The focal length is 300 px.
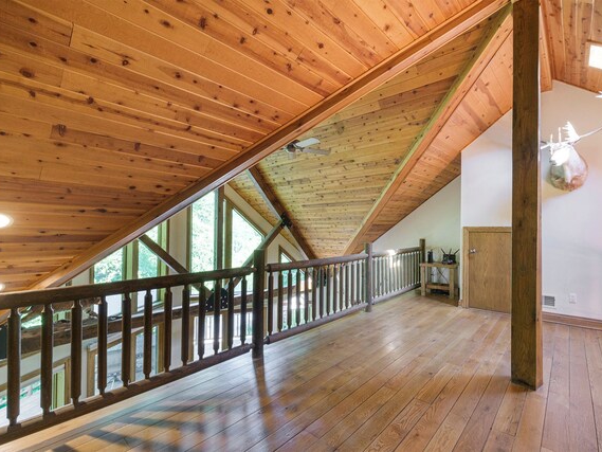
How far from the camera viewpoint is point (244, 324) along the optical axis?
2.70 m

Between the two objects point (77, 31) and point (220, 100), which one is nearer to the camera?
point (77, 31)

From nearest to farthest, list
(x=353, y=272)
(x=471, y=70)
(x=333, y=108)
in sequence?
(x=333, y=108), (x=471, y=70), (x=353, y=272)

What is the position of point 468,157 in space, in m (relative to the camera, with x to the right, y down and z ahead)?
(2.54, -1.04, 4.53)

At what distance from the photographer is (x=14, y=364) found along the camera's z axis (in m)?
1.64

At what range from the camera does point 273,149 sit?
2.82 m

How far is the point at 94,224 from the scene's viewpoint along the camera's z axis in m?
2.78

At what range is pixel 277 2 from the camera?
5.45 feet

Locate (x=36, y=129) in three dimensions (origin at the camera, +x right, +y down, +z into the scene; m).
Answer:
(-1.46, -0.53, 1.72)

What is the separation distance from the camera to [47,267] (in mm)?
3136

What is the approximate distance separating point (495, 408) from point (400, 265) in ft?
11.3

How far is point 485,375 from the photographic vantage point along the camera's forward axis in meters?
2.42

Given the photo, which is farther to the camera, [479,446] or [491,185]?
[491,185]

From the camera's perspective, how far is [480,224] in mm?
4408

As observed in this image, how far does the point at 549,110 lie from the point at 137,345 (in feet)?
26.6

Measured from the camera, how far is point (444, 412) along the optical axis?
1947 millimetres

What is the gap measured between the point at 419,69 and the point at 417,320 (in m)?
3.01

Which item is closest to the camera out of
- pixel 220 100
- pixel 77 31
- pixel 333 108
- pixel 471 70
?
pixel 77 31

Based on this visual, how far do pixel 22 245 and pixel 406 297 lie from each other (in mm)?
4966

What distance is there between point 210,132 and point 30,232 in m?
1.68

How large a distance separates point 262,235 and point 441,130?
5039mm

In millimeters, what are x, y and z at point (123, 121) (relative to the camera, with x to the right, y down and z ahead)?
(-1093, -647, 1911)
